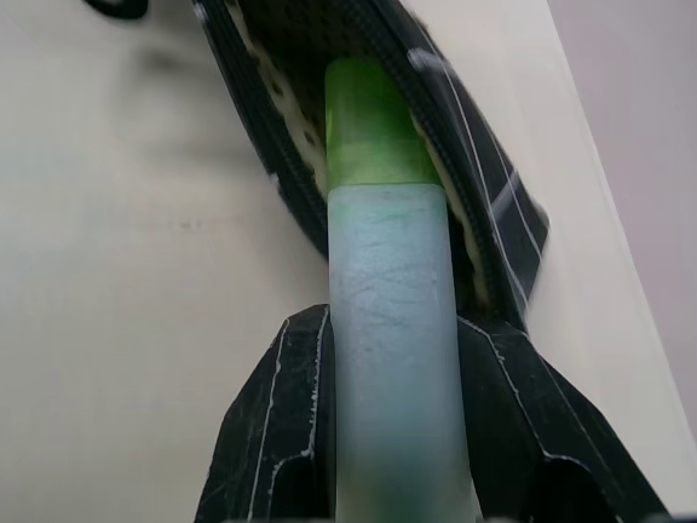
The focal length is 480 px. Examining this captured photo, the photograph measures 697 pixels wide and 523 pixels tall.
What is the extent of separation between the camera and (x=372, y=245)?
90mm

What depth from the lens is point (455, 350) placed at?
0.286ft

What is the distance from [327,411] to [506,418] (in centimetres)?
2.5

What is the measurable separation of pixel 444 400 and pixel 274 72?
84 mm

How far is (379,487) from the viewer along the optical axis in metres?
0.079

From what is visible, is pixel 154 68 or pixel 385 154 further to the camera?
pixel 154 68

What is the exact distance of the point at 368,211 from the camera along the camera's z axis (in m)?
0.093

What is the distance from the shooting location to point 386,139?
0.097 m

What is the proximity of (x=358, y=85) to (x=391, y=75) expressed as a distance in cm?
1.6

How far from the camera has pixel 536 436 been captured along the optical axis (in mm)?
60

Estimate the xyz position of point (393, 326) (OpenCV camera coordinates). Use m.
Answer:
(0.008, 0.011, 0.084)

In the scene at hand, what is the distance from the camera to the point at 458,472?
8.0 cm

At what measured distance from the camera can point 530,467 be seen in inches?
2.37

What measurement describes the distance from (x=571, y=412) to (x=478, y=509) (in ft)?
0.087

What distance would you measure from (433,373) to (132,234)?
0.091 metres

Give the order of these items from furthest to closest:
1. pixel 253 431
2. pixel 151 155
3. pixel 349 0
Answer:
pixel 151 155
pixel 349 0
pixel 253 431

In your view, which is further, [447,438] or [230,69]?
[230,69]

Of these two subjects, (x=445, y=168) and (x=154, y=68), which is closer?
(x=445, y=168)

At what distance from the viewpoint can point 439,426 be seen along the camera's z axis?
0.265 feet

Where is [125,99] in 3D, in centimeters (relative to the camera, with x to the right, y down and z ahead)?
(-6.5, -4.7, 14.0)

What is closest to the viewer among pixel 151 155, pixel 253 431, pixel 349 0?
pixel 253 431

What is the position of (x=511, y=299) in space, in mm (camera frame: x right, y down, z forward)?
(33, 8, 95)
